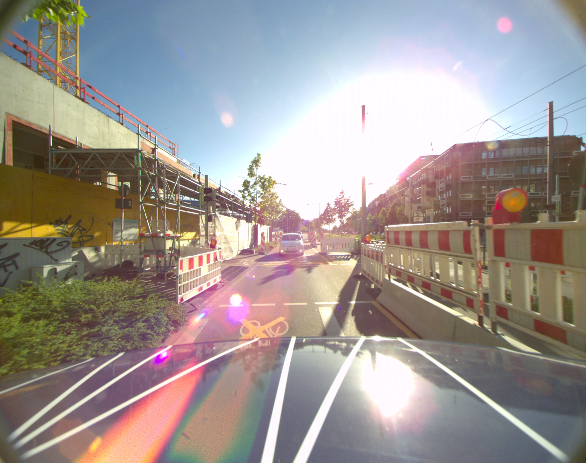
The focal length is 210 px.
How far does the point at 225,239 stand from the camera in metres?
11.0

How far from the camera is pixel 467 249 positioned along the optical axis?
224 cm

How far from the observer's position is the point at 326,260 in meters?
11.7

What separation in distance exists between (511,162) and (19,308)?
68.1 meters

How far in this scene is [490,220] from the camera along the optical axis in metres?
45.8

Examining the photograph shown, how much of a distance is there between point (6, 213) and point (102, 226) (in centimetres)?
230

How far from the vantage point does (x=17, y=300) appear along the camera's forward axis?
10.5 feet

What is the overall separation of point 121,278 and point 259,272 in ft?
14.7

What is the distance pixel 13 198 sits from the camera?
4850mm

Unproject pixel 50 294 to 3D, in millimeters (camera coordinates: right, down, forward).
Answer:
(-4071, 1011, 3445)

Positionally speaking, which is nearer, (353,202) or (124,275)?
(124,275)

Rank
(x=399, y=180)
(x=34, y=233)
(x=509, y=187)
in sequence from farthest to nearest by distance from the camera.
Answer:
(x=399, y=180), (x=509, y=187), (x=34, y=233)

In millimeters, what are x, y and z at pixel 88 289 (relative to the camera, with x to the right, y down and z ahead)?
(-3928, 1055, 3932)

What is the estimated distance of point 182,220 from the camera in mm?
12062

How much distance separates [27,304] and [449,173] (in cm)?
6295

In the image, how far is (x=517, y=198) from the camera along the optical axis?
44.7 metres

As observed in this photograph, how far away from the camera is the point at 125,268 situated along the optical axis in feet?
22.0

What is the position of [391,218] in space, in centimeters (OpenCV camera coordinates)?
(2876, -459, 6098)

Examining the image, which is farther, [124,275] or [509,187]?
[509,187]

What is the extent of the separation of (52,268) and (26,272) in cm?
36

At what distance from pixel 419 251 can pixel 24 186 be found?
345 inches

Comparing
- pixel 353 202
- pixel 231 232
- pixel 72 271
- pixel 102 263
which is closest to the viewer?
pixel 72 271

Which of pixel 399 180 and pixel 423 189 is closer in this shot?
pixel 423 189
